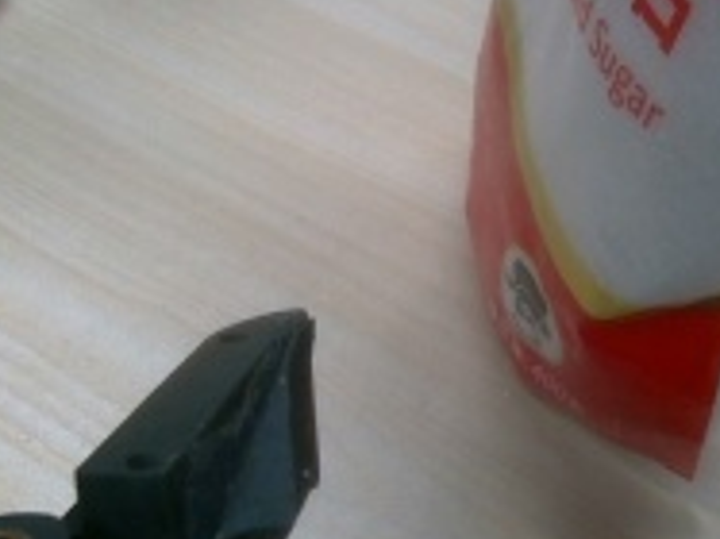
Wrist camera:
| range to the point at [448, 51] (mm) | 259 |
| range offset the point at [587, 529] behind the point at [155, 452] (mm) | 84 |
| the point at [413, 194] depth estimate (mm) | 216 |
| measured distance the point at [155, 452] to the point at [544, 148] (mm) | 79 |
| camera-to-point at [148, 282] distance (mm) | 193 |
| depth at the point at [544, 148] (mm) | 126 |
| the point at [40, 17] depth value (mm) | 259 |
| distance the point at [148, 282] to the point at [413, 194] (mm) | 67 |
